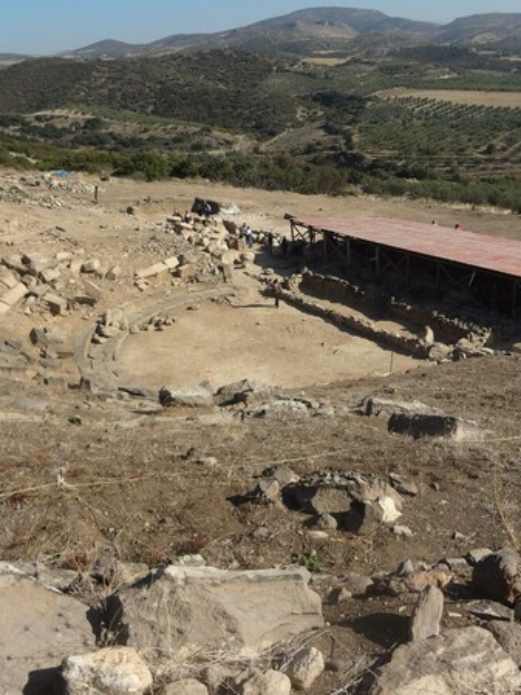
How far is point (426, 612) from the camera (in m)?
4.008
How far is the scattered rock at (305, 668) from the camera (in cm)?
378.1
